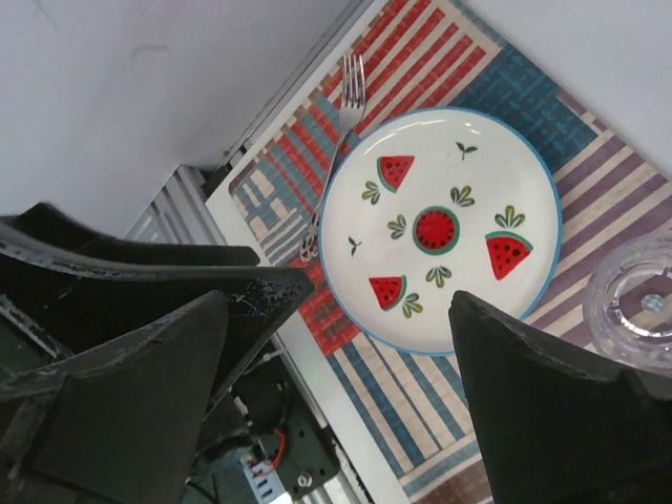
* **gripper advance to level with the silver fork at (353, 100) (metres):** 0.29
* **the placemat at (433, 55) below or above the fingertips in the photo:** above
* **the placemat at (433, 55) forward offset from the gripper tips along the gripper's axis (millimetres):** 286
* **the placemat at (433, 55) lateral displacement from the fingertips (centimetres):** right 9
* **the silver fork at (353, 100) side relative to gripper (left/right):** right
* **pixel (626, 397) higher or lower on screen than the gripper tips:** lower
